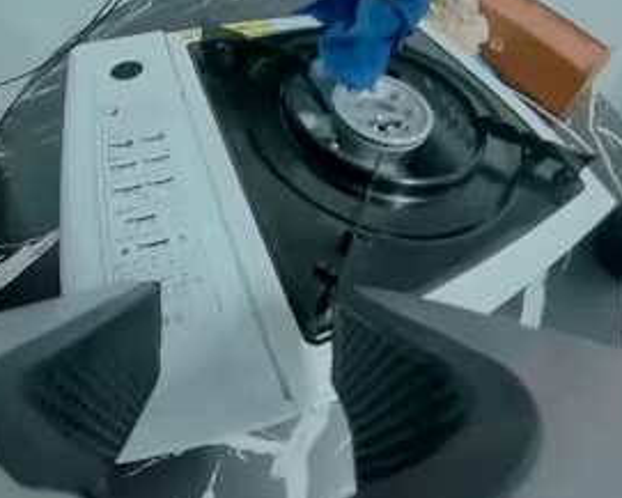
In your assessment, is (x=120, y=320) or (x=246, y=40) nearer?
(x=120, y=320)

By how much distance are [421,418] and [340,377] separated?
1.53 inches

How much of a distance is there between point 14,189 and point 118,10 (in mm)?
304

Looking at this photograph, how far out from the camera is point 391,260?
16.7cm

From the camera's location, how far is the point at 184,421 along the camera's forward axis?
0.12m

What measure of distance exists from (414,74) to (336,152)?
0.381 feet

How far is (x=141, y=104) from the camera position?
0.17m

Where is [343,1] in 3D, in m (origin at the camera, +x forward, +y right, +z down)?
(0.239, 0.035, -0.199)

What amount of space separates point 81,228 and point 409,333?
13.5cm

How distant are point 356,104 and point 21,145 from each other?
281 millimetres

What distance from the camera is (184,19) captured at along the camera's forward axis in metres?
0.35

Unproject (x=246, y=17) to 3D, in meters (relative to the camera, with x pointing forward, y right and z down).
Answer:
(0.373, -0.077, -0.295)

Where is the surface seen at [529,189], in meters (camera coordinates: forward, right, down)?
(0.205, 0.136, -0.028)

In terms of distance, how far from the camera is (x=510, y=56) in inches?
15.46

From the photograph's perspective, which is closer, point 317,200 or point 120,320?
point 120,320

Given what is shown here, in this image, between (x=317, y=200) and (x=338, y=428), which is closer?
(x=317, y=200)

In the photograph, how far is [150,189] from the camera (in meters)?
0.15

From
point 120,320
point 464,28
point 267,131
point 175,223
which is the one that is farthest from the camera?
point 464,28

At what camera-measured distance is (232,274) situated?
0.15 metres

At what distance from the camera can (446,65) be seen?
0.25 metres

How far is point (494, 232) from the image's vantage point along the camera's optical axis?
185mm

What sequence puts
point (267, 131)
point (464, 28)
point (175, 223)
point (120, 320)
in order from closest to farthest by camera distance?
point (120, 320), point (175, 223), point (267, 131), point (464, 28)

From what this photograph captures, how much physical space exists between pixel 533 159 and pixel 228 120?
0.20 m
